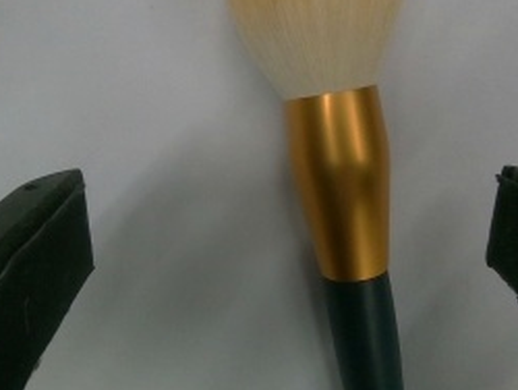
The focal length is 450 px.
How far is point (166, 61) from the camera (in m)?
0.13
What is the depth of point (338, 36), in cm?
9.2
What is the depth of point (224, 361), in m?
0.13
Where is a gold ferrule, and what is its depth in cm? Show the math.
Location: (336, 135)
Endpoints: (329, 93), (362, 279)
Size in the image = sqrt((362 - 329)^2 + (279 - 93)^2) = 189 px
Actual size: about 4.5 cm
Distance = focal length * actual size / size in the image = 450 * 4.5 / 189 = 10.7 cm
